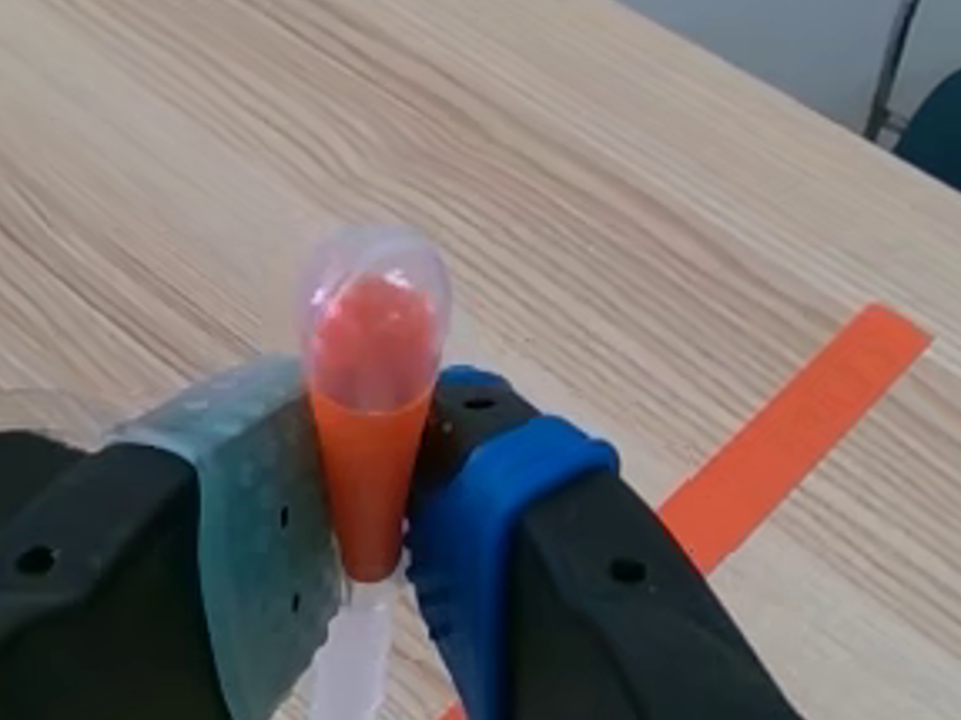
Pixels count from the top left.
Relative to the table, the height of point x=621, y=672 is 18 cm.
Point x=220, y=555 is 17 cm above the table.
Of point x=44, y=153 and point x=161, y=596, point x=44, y=153 is lower.
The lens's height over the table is 25 cm.
